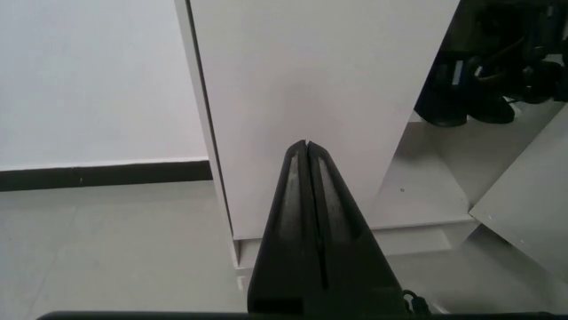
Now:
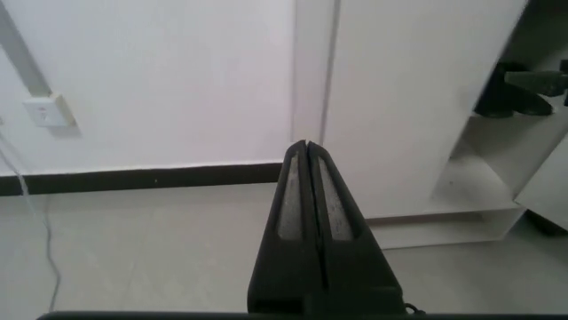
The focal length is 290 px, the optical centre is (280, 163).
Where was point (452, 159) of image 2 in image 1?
[409, 160]
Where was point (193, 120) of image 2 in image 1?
[103, 114]
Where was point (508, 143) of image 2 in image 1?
[470, 146]
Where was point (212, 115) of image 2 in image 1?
[124, 108]
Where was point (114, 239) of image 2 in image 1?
[22, 247]
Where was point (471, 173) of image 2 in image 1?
[428, 178]
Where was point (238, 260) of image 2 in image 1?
[157, 272]
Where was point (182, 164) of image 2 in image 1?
[102, 161]
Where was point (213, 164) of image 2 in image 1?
[138, 161]
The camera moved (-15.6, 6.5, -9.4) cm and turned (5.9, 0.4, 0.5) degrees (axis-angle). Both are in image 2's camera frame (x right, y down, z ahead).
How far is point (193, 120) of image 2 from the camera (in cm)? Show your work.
Match in image 1: (103, 114)
Lens distortion: small
With the camera's turn undone = (103, 114) rotated by (-5.9, -0.4, -0.5) degrees = (102, 146)
Shift in x = 102 - 193 = -91 px
Pixels from centre = 102 - 280 = -178 px
Depth = (focal length * move right - pixels from centre * move ahead) / shift = (290 * (-15.6) - (-178) * (-9.4)) / (-91) = (-4524 - 1673.2) / (-91) = -6197.2 / (-91) = 68.1 cm
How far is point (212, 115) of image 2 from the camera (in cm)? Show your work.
Match in image 1: (124, 108)
Lens distortion: small
With the camera's turn undone = (124, 108) rotated by (-5.9, -0.4, -0.5) degrees = (123, 140)
Shift in x = 123 - 212 = -89 px
Pixels from centre = 123 - 280 = -157 px
Depth = (focal length * move right - pixels from centre * move ahead) / shift = (290 * (-15.6) - (-157) * (-9.4)) / (-89) = (-4524 - 1475.8) / (-89) = -5999.8 / (-89) = 67.4 cm
